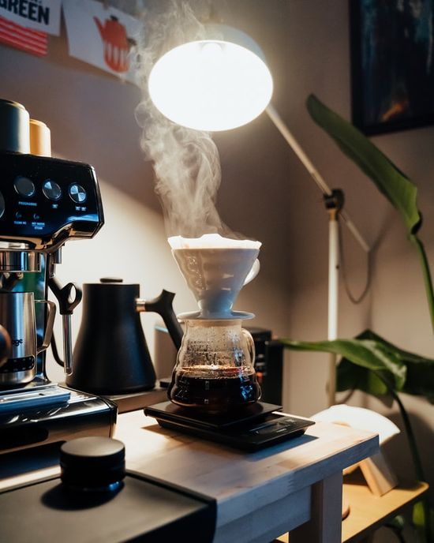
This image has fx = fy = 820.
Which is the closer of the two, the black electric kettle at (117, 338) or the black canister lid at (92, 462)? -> The black canister lid is closer.
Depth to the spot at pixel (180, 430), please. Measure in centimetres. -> 99.8 centimetres or so.
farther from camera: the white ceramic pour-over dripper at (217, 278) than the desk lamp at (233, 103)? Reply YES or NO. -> NO.
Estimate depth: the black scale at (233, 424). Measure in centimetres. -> Close to 96.1 centimetres.
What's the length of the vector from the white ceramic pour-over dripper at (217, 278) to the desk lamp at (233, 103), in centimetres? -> Just about 37.4 centimetres.
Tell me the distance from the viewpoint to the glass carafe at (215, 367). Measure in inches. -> 39.9 inches, roughly.
